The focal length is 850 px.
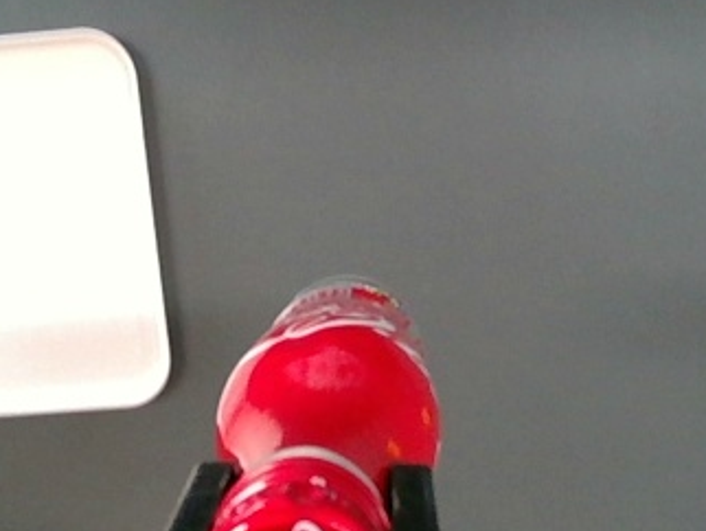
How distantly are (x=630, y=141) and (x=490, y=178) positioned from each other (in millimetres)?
101

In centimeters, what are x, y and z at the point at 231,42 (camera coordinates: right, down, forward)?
(-8.3, -15.2, 57.0)

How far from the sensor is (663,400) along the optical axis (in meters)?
0.624

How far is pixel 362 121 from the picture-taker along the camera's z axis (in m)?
0.581

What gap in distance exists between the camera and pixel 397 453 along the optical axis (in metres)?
0.163

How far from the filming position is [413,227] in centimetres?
59.7

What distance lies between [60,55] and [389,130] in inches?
9.12

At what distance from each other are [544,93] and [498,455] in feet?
0.872

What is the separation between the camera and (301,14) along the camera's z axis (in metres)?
0.566

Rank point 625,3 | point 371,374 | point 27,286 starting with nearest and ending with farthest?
point 371,374
point 625,3
point 27,286

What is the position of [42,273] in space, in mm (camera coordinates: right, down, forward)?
(-221, 5, 603)

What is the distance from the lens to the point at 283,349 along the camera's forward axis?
181 mm

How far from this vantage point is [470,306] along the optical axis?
609mm

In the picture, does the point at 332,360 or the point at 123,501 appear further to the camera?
the point at 123,501

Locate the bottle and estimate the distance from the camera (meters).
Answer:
(327, 417), 0.161 meters

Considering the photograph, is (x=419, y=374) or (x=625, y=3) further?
(x=625, y=3)

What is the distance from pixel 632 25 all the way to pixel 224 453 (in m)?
0.498

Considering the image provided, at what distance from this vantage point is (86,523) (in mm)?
643
